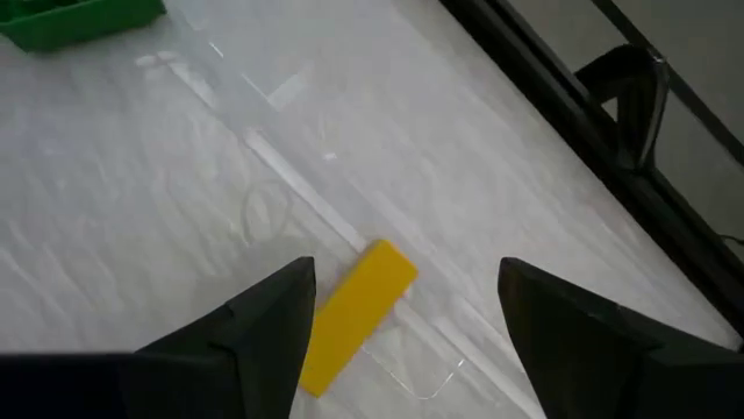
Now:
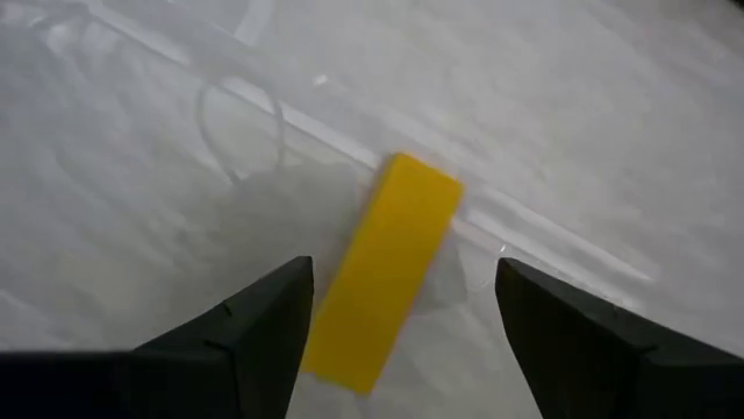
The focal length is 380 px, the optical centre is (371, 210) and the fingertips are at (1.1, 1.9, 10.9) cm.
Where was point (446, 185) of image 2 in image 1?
[407, 269]
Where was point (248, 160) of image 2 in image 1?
[262, 226]
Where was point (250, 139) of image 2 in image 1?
[270, 204]
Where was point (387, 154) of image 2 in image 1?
[371, 240]
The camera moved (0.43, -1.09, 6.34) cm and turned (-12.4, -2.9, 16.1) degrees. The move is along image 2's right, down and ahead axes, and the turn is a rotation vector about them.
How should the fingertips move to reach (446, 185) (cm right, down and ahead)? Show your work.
Same point in image 1: (407, 269)
Lens distortion: small
Corrected for the turn = (407, 269) rotated by (12.4, 2.9, -16.1) degrees = (429, 172)
Parallax in x = 429 − 446 = -17 px
Pixels from centre = 429 − 371 = 58 px
Depth = (focal length × move right − pixels from centre × move ahead) / parallax = (380 × 0.43 − 58 × 6.34) / (-17) = (163.4 − 367.72) / (-17) = -204.32 / (-17) = 12.0 cm
Right of the camera = (x − centre x) × depth / focal length = (446 − 371) × 12.0 / 380 = 2.4 cm
Down from the camera = (y − centre y) × depth / focal length = (185 − 210) × 12.0 / 380 = -0.8 cm
From the fingertips = (right, down, depth) − fingertips = (2.4, -0.8, 12.0) − (1.1, 1.9, 10.9) = (1.3, -2.7, 1.1) cm
Is that point where the fingertips would close? no
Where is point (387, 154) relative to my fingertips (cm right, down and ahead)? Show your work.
Same point in image 1: (371, 240)
Lens distortion: small
Corrected for the turn = (371, 240) rotated by (12.4, 2.9, -16.1) degrees = (387, 155)
Parallax in y = 155 − 154 = 1 px, too small to triangulate
Depth by eye ≈ 13.7 cm
Right of the camera = (x − centre x) × depth / focal length = (387 − 371) × 13.7 / 380 = 0.6 cm
Down from the camera = (y − centre y) × depth / focal length = (154 − 210) × 13.7 / 380 = -2.0 cm
From the fingertips = (right, down, depth) − fingertips = (0.6, -2.0, 13.7) − (1.1, 1.9, 10.9) = (-0.5, -3.9, 2.8) cm
Is that point where the fingertips would close? no
